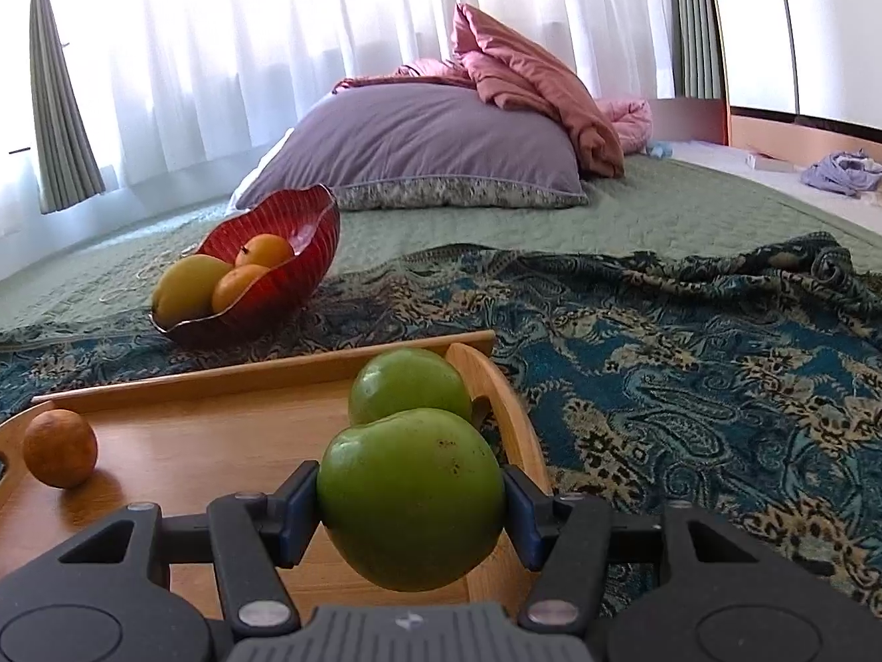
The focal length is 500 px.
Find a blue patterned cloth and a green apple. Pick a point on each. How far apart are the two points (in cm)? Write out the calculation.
Blue patterned cloth: pixel (758, 388), depth ≈ 25.3 cm
Green apple: pixel (411, 493), depth ≈ 10.9 cm
Difference in the image plane ≈ 21.5 cm
Depth difference = 25.3 - 10.9 = 14.4 cm
Straight-line distance = sqrt(difference in the image plane^2 + depth difference^2) = sqrt(21.5^2 + 14.4^2) = 25.9 cm
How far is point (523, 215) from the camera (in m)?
0.72
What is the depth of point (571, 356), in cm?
31.8
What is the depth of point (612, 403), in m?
0.26
